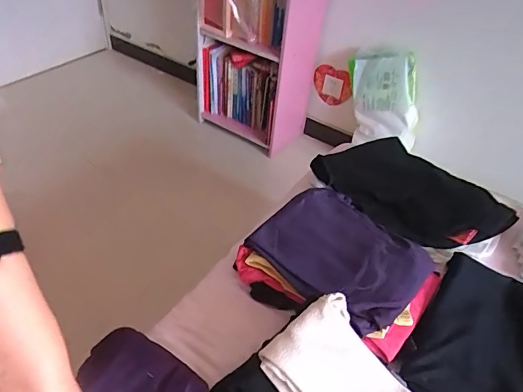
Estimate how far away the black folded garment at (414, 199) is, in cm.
76.2
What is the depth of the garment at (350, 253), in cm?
62.1
